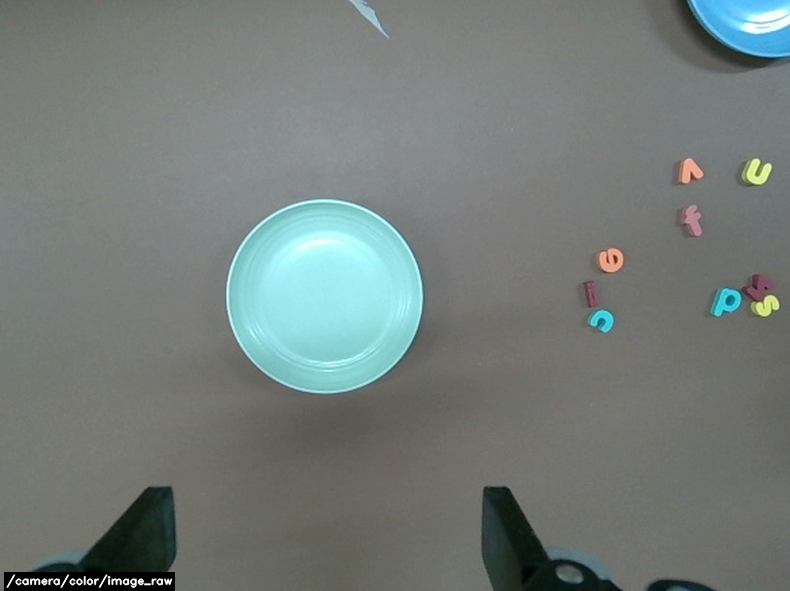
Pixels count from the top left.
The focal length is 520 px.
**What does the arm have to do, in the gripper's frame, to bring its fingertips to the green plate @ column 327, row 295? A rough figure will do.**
Left by 0.03 meters, up by 0.03 meters, forward by 0.39 meters

